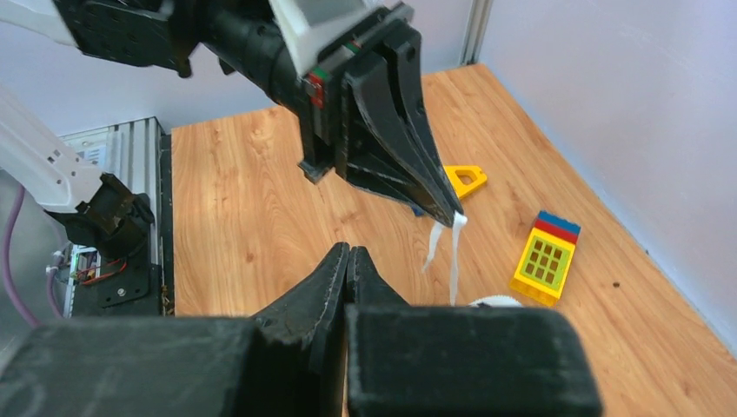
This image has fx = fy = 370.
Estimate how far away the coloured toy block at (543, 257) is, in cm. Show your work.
Actual size ≈ 6.5 cm
Opposite edges: (524, 250), (569, 268)
Size in the image = √((569 - 524)² + (268 - 250)²) = 48 px
Distance from the camera = focal length · actual size / size in the image = 370 · 6.5 / 48 = 50.1 cm
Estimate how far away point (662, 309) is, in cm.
52.5
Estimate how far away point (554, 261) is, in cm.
53.2
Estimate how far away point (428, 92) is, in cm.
81.3
